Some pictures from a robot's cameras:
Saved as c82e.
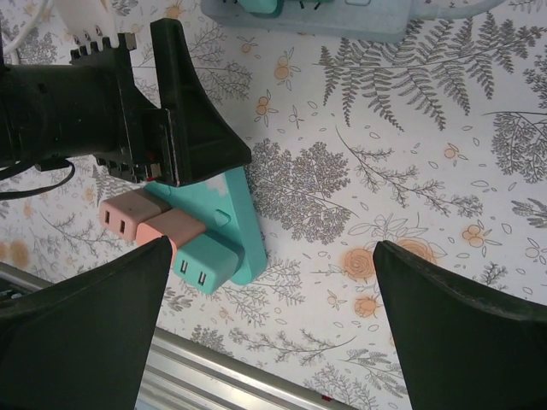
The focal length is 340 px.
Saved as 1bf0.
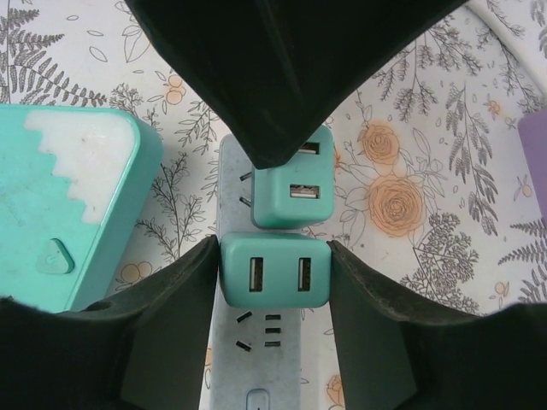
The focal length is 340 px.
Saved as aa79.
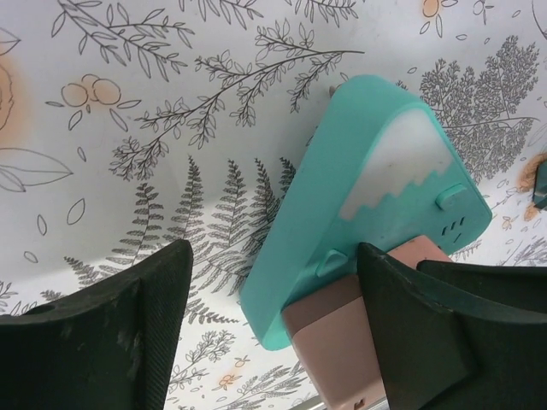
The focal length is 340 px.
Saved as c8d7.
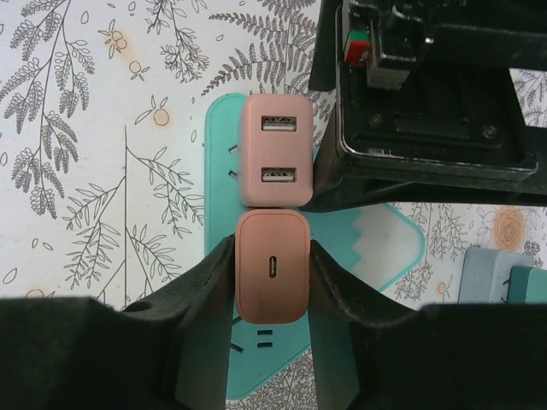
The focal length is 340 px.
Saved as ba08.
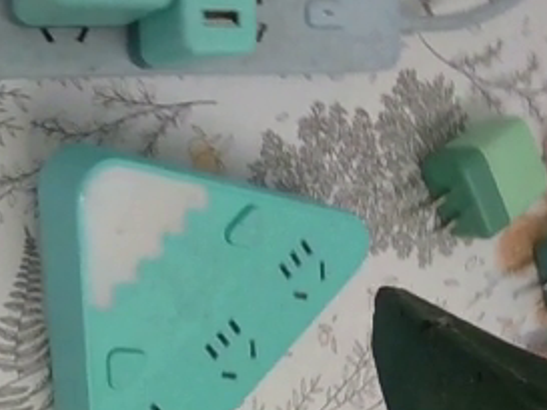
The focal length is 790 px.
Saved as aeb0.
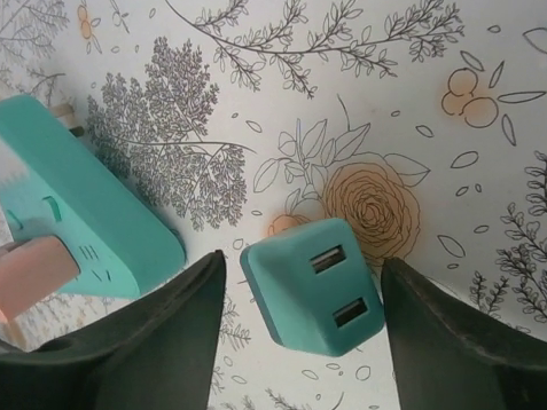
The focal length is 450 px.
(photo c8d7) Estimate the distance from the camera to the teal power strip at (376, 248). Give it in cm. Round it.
23 cm.
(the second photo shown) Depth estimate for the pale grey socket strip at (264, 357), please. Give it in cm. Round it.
15 cm.
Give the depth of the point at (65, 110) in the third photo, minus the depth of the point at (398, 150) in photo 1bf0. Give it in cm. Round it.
-10 cm.
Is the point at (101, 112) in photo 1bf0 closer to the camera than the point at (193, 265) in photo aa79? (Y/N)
Y.
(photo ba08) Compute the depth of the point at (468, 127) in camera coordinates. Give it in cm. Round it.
40 cm.
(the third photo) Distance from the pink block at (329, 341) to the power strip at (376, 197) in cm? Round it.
6 cm.
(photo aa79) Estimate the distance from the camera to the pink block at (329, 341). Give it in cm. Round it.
13 cm.
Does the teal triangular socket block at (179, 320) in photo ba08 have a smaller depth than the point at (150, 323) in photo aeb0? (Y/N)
N.
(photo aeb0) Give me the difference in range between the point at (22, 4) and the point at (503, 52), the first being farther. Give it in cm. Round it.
17 cm.
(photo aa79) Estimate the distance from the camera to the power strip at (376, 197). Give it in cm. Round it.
14 cm.
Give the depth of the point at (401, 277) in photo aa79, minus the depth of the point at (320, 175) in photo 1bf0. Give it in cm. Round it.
-3 cm.
